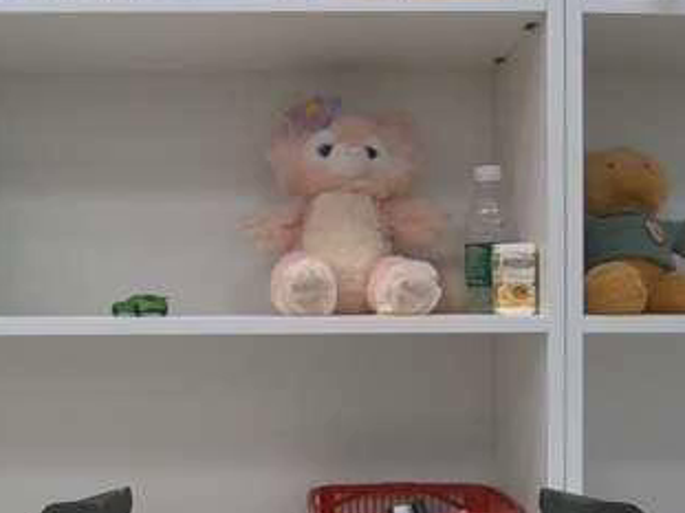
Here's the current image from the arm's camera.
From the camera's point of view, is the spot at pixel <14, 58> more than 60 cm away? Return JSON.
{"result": true}
